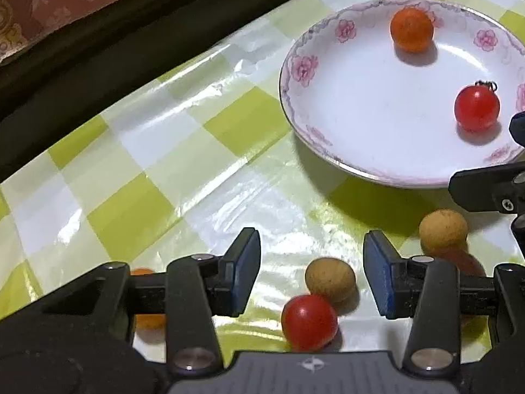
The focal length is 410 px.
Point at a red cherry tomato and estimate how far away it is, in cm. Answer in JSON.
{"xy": [478, 107], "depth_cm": 24.7}
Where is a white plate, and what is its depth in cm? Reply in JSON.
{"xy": [363, 141], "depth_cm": 27.0}
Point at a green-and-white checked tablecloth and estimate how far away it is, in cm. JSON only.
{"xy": [145, 158], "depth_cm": 28.8}
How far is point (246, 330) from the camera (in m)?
0.203
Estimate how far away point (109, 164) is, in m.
0.286
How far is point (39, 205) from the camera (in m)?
0.263
